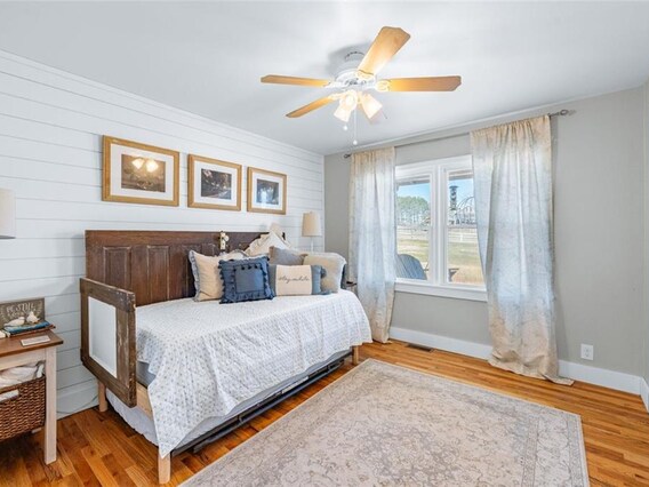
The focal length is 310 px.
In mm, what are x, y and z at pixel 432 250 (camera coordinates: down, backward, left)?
(85, -3749, -1260)

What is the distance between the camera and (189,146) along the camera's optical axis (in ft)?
9.71

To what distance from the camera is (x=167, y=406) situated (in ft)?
5.11

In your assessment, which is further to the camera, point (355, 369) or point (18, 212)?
point (355, 369)

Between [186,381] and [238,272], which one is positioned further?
[238,272]

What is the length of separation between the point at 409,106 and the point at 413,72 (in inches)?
25.2

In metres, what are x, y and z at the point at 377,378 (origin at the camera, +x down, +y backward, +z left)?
(1.21, -2.83, -0.47)

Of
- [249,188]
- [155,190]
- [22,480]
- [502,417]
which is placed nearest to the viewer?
[22,480]

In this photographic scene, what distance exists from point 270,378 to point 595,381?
9.25 feet

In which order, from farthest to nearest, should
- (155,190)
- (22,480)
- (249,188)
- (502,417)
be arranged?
(249,188) → (155,190) → (502,417) → (22,480)

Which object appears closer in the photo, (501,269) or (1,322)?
(1,322)

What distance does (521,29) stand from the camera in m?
1.85

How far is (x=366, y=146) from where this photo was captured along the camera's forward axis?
4.16m

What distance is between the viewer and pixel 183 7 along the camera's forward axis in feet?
5.24

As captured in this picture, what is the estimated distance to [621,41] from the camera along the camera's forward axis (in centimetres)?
201

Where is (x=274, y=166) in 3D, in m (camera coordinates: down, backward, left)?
(-0.97, -3.88, 0.63)

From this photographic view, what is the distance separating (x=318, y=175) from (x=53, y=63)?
308 cm

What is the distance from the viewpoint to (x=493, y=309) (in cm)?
321

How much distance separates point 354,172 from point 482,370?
8.77 feet

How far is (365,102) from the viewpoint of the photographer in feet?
7.09

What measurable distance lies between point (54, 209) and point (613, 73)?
13.7 ft

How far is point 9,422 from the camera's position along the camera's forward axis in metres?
1.61

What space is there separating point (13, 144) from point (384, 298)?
3.65 meters
